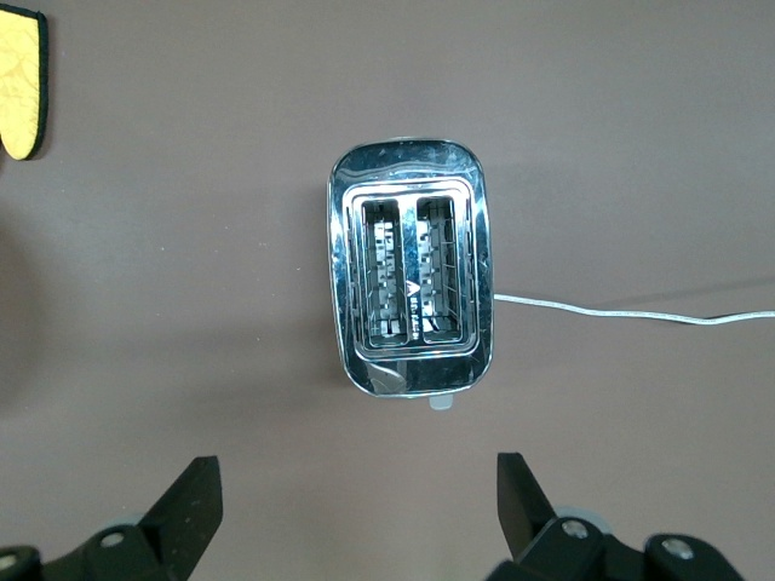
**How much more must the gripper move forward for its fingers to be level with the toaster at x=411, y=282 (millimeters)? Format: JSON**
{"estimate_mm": 285}

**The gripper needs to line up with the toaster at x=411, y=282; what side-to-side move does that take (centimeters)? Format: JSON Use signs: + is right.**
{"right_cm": 3.3}

